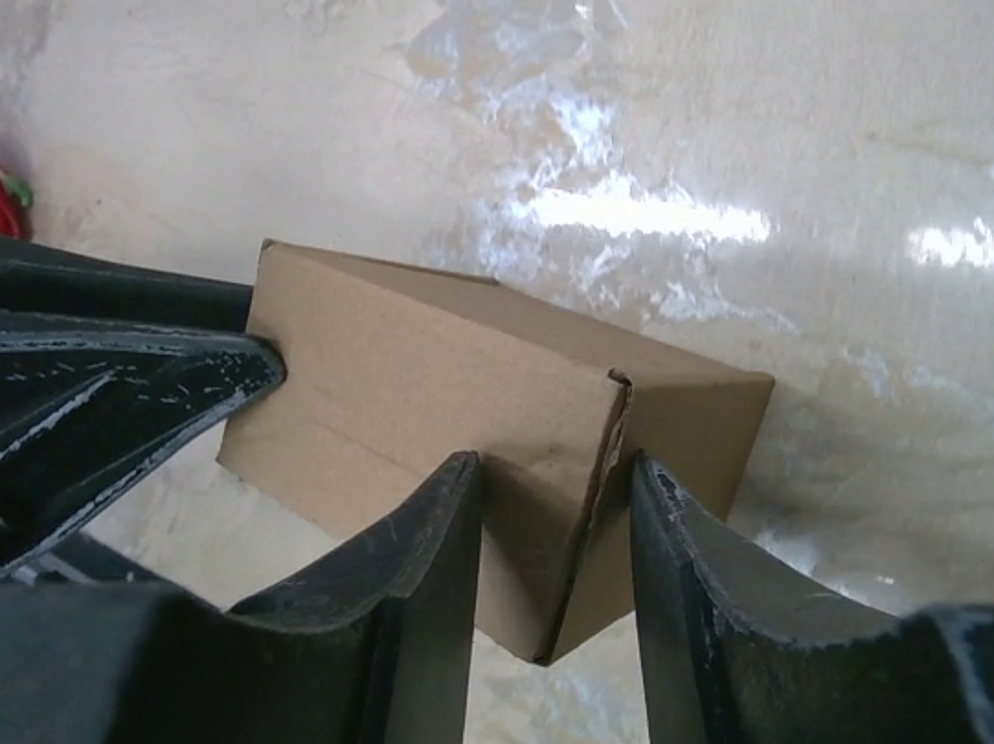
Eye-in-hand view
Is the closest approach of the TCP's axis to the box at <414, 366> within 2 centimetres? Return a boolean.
false
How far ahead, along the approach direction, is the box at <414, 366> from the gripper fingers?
Ignoring sideways offset, the box at <414, 366> is ahead of the fingertips along the approach axis by 22 millimetres.
